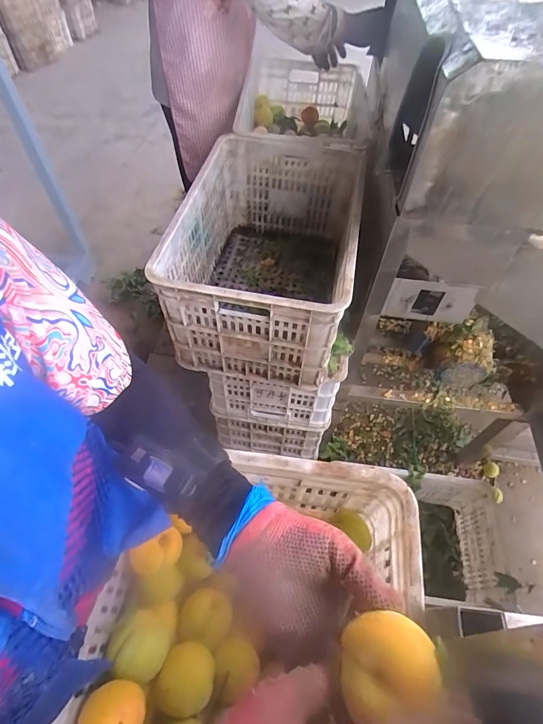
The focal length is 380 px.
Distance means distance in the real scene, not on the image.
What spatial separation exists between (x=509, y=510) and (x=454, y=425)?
0.356 meters

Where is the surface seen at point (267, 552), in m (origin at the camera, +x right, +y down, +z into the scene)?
(-0.003, 0.143, 0.284)

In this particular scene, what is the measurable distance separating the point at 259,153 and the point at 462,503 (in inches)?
49.86

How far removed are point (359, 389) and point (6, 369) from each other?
1.030m

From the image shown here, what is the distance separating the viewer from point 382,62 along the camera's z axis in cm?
87.5

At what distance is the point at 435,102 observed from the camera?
54.4cm

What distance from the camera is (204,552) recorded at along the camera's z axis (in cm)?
49.4

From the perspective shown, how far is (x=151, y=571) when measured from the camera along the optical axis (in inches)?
18.55

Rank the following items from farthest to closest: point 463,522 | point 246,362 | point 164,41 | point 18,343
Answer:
point 463,522 > point 164,41 > point 246,362 > point 18,343

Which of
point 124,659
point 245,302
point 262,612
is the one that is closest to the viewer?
point 262,612

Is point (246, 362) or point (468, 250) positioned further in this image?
point (246, 362)

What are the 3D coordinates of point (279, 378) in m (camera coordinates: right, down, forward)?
(0.018, 0.035, 0.819)

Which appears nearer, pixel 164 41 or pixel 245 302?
pixel 245 302

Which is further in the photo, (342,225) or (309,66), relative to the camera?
(309,66)

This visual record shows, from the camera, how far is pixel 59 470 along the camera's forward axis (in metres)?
0.245

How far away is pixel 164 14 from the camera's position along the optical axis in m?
0.924

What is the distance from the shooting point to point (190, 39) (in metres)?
0.930

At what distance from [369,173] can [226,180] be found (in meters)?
0.374

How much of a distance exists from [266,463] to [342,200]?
730mm

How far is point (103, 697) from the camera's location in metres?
0.392

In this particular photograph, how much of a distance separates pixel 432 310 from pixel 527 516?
104.8 centimetres

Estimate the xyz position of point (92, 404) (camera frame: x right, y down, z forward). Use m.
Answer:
(-0.155, 0.037, 0.328)

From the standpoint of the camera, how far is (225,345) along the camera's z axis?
767 millimetres
